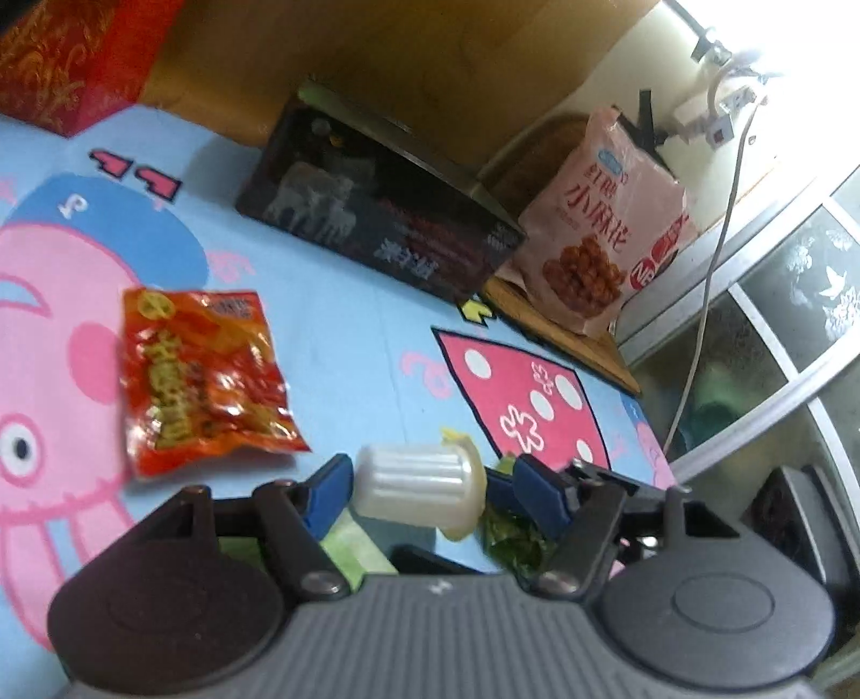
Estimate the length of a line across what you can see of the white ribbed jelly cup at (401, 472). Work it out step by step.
Physical size ≈ 5.0 cm
Edge pixels: (355, 461), (485, 494)
Apparent size = √((485 - 355)² + (494 - 461)²) = 134 px
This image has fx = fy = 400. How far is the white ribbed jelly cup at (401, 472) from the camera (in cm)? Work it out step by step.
Distance from the camera = focal length × physical size / apparent size = 400 × 5.0 / 134 = 14.9 cm
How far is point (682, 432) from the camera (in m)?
0.582
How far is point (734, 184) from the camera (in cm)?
31.5
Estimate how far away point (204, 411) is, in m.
0.125
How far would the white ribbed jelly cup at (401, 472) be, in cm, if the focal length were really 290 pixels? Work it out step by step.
Distance from the camera = focal length × physical size / apparent size = 290 × 5.0 / 134 = 10.8 cm
